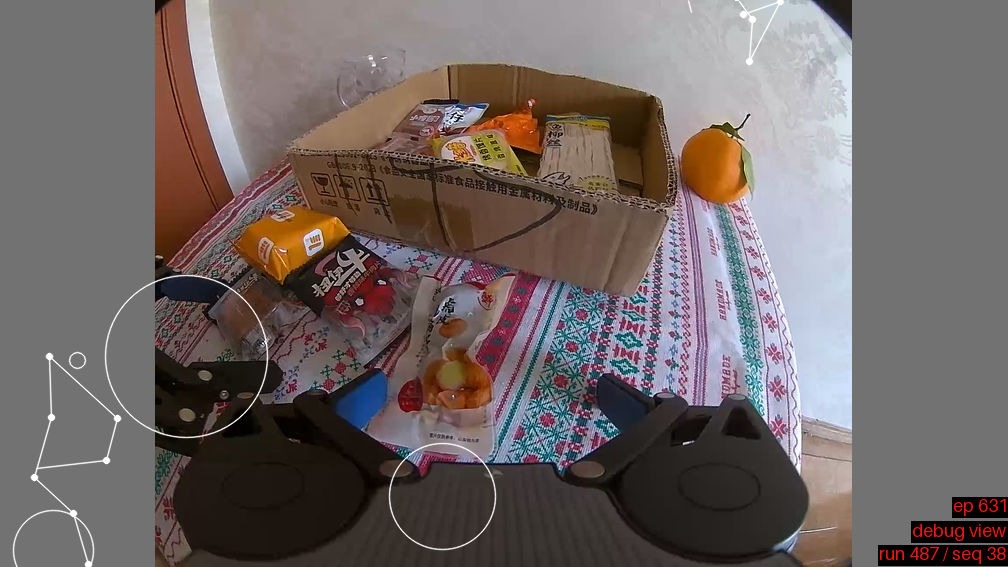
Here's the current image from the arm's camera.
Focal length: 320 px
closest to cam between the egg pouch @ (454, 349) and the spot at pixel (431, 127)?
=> the egg pouch @ (454, 349)
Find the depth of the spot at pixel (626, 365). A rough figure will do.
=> 159 millimeters
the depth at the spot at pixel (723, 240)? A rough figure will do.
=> 236 millimeters
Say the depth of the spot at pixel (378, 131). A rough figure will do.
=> 265 millimeters
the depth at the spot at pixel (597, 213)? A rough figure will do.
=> 137 millimeters
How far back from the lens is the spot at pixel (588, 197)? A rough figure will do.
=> 133 millimeters
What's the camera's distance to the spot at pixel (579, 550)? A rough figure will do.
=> 34 millimeters
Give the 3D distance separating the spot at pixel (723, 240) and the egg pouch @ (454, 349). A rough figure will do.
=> 256 millimeters
